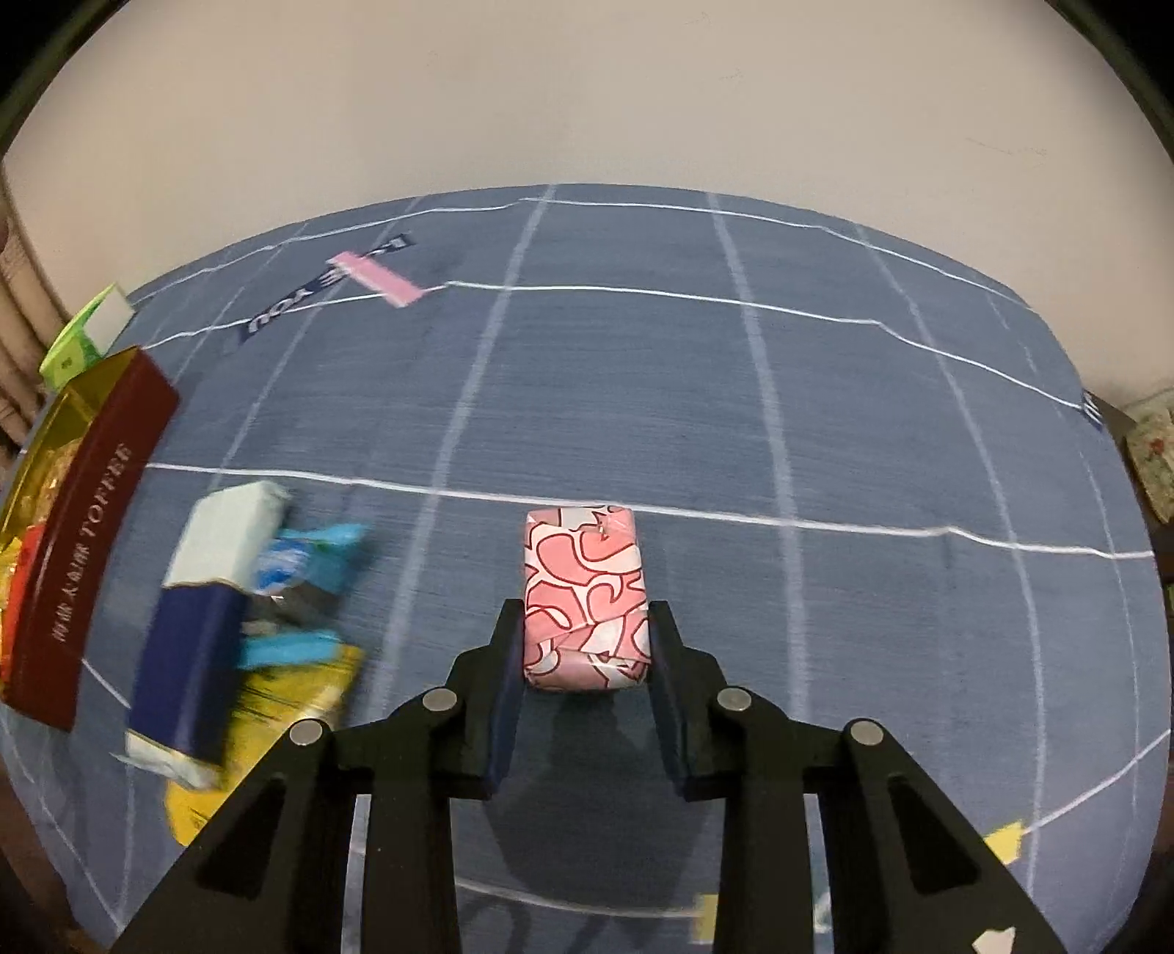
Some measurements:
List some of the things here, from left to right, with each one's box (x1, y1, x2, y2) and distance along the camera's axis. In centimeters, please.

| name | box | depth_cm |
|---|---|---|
| yellow wrapped candy | [164, 646, 363, 847] | 10.4 |
| blue wrapped candy | [246, 523, 367, 636] | 11.5 |

